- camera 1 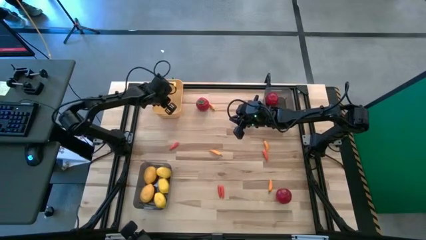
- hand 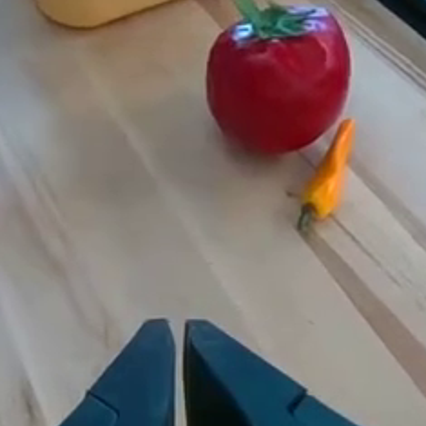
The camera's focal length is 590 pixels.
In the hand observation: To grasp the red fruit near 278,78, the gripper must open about 2.5 in.
